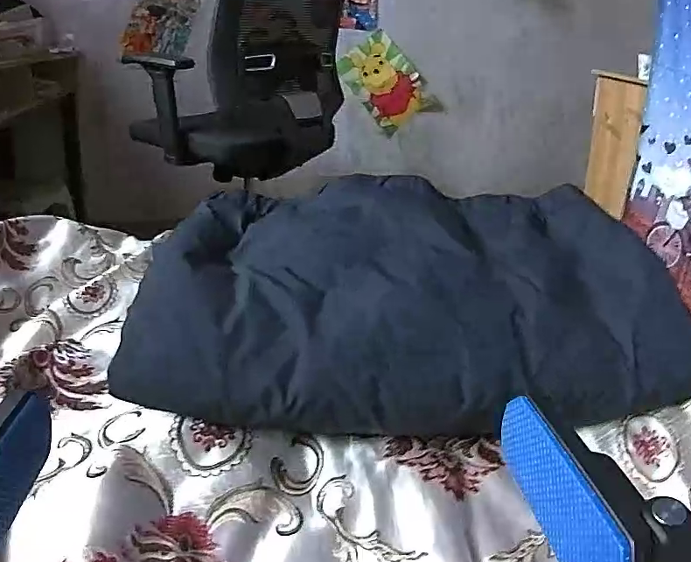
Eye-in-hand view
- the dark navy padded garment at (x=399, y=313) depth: 16 inches
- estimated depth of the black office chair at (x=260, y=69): 45 inches
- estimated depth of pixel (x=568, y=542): 3 inches
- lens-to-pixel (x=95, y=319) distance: 21 inches
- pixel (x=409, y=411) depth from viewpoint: 15 inches
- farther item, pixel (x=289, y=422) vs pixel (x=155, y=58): Pixel (x=155, y=58)
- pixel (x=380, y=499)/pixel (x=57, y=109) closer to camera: Pixel (x=380, y=499)
